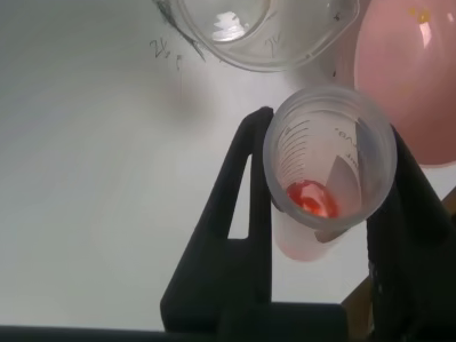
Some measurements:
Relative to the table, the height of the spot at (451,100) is 36 mm.
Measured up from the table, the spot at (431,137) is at 48 mm.
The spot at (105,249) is 0 mm above the table.
